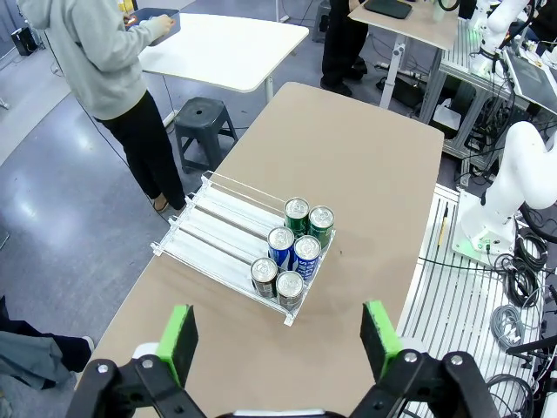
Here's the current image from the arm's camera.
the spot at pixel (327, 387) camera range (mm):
575
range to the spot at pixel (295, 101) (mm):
1028
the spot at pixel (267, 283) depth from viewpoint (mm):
579
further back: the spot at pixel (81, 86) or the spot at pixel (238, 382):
spot at pixel (81, 86)
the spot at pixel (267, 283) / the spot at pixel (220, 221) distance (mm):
261
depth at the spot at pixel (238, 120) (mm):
2315
